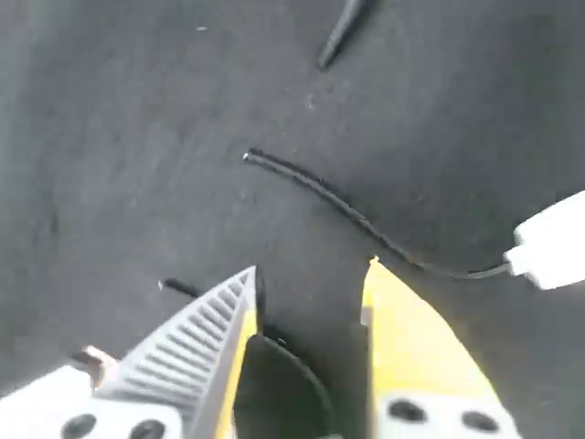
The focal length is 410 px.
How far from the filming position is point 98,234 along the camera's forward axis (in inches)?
6.75

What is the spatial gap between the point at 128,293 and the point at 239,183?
6.9 cm

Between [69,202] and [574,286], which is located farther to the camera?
[574,286]

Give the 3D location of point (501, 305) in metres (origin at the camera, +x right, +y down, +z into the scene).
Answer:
(0.104, 0.044, 0.199)

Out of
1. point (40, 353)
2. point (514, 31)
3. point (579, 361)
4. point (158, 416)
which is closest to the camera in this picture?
point (158, 416)

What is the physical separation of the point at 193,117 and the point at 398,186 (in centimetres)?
8.7

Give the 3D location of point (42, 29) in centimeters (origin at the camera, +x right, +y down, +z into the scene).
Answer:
(-8.3, -6.4, 14.4)

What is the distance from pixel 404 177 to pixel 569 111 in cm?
7.0

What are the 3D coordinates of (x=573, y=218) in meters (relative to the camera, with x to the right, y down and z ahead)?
(0.127, 0.002, 0.181)

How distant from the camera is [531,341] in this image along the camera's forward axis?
0.21 metres

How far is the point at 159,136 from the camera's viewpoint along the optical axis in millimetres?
160

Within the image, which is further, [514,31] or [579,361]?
[579,361]

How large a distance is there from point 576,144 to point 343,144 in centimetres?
9.8

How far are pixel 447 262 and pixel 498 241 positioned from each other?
0.02 metres

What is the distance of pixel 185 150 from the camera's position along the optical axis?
16.2cm

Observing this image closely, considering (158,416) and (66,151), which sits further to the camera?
(66,151)

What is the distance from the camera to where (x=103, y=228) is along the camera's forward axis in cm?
17.1

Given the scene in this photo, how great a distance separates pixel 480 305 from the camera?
0.20 meters

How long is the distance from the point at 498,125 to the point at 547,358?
0.419ft

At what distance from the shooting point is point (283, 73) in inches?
6.10

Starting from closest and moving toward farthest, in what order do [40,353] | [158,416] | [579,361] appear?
[158,416], [40,353], [579,361]

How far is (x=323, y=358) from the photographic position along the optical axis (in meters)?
0.20

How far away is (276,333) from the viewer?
0.640 ft
